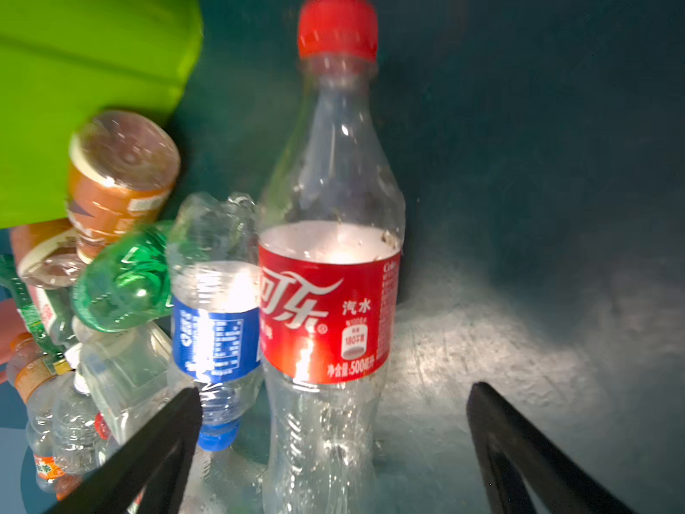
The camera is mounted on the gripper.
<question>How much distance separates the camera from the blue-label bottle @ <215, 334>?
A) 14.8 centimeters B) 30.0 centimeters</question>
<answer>A</answer>
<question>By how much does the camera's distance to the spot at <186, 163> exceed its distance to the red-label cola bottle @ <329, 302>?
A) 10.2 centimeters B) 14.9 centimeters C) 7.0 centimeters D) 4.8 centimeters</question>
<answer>A</answer>
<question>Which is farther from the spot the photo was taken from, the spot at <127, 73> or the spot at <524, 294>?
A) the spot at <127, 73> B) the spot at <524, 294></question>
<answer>A</answer>
